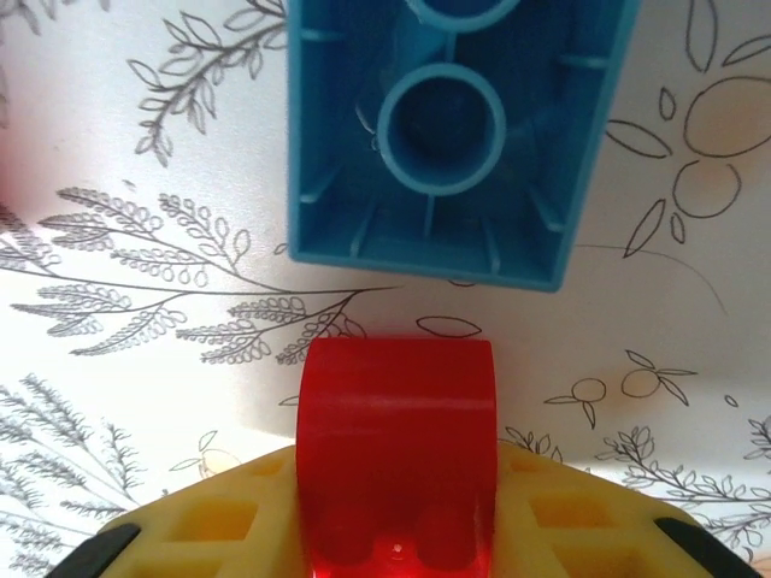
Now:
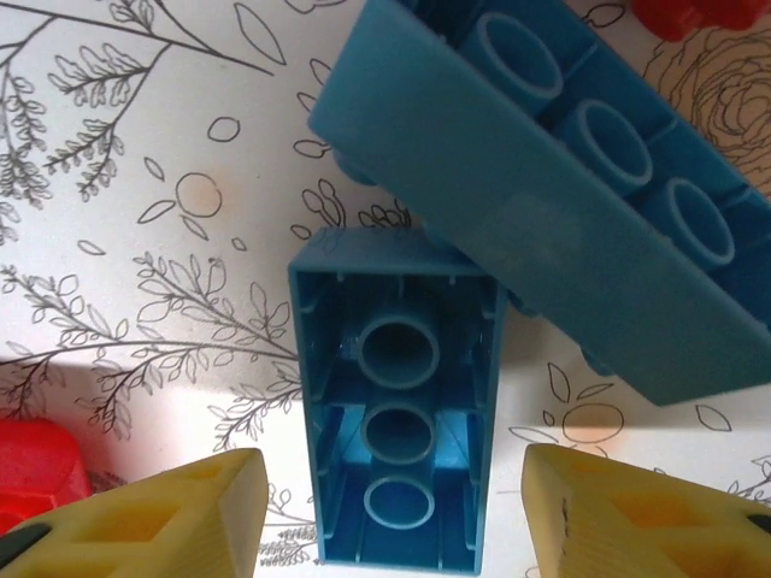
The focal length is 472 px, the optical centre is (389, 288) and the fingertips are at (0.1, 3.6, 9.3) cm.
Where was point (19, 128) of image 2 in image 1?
out of view
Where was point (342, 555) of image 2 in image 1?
[333, 249]
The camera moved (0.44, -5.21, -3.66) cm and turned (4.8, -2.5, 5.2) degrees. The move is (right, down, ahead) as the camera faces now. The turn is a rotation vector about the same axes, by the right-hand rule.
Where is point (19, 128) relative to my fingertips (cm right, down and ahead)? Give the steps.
In image 1: out of view, so can't triangulate
Depth ≈ 8.8 cm
Right of the camera = (x − centre x) × depth ÷ focal length = (19 − 389) × 8.8 ÷ 472 = -6.9 cm
Down from the camera = (y − centre y) × depth ÷ focal length = (128 − 288) × 8.8 ÷ 472 = -3.0 cm
From the fingertips = (right, down, depth) − fingertips = (-6.9, -3.0, 8.8) − (0.1, 3.6, 9.3) = (-7.0, -6.6, -0.5) cm
Would the fingertips close on that exact spot? no
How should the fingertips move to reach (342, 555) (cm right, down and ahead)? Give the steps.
In image 1: (333, 249)
Lens distortion: small
Without the rotation = (333, 249) rotated by (-4.8, 2.5, -5.2) degrees = (352, 293)
Parallax in y = 293 − 555 = -262 px
Pixels from centre = 293 − 288 = 5 px
Depth = (focal length × move down − pixels from centre × move ahead) ÷ parallax = (472 × (-5.21) − 5 × (-3.66)) ÷ (-262) = (-2459.12 − (-18.3)) ÷ (-262) = -2440.82 ÷ (-262) = 9.3 cm
Right of the camera = (x − centre x) × depth ÷ focal length = (342 − 389) × 9.3 ÷ 472 = -0.9 cm
Down from the camera = (y − centre y) × depth ÷ focal length = (555 − 288) × 9.3 ÷ 472 = 5.3 cm
From the fingertips = (right, down, depth) − fingertips = (-0.9, 5.3, 9.3) − (0.1, 3.6, 9.3) = (-1.0, 1.7, 0.0) cm
Would the fingertips close on that exact spot? maybe
